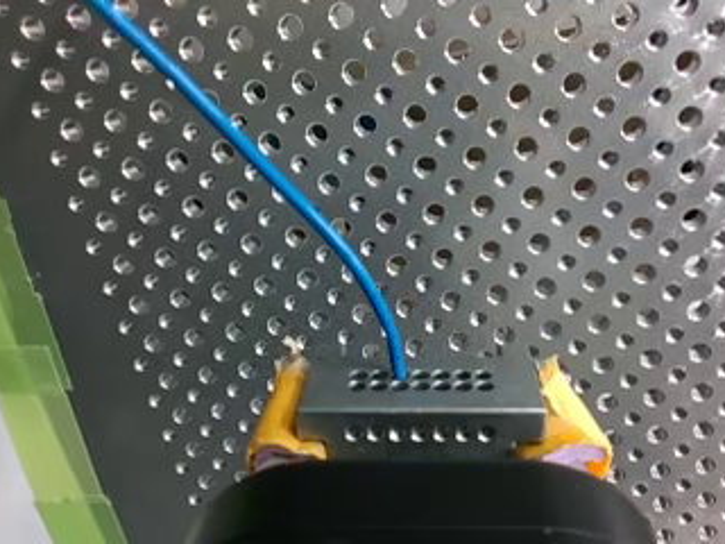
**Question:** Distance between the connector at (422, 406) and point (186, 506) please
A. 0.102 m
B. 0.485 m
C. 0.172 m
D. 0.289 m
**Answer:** D. 0.289 m

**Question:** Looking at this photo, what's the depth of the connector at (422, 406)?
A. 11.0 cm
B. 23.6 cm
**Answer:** A. 11.0 cm

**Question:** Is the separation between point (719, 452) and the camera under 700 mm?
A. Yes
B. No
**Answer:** A. Yes

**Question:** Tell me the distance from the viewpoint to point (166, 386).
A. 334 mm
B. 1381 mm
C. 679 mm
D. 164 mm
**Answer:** A. 334 mm

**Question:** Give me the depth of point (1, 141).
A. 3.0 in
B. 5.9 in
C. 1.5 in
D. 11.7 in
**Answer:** D. 11.7 in

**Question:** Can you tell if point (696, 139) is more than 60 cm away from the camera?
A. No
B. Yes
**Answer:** A. No

